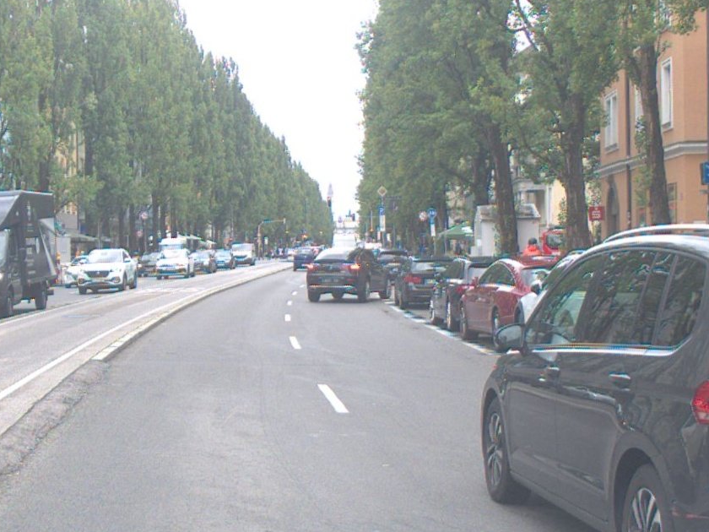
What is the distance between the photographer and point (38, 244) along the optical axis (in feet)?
122

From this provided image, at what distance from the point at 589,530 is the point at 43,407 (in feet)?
21.0

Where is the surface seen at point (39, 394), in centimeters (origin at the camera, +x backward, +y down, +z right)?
(-1372, 126, -322)

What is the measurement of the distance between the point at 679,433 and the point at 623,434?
0.68m

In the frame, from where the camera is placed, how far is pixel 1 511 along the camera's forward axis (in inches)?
309

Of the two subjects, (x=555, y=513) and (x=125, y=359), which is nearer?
(x=555, y=513)

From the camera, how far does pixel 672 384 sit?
5885 millimetres

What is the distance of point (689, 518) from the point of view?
5.74 m

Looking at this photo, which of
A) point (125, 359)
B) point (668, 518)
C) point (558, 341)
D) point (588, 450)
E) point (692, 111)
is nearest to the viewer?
point (668, 518)

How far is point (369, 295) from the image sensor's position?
4262 cm

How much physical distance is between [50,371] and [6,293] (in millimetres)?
17757

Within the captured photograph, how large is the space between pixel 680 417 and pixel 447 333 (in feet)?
68.8

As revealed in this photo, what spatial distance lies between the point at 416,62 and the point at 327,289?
52.2ft

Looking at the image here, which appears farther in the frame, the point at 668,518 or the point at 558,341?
the point at 558,341

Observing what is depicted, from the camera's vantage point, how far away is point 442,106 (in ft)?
177

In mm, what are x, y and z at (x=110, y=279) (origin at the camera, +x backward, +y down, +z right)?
(-52426, 498, -9474)

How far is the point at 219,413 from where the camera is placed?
1312 cm

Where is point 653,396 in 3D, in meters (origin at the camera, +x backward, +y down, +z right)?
(-6.11, 0.54, 1.29)

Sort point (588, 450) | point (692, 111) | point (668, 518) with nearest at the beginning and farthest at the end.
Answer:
point (668, 518), point (588, 450), point (692, 111)

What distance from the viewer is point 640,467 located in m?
6.15

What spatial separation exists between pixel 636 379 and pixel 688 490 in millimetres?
653

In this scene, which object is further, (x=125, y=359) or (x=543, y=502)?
(x=125, y=359)

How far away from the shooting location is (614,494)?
6634mm
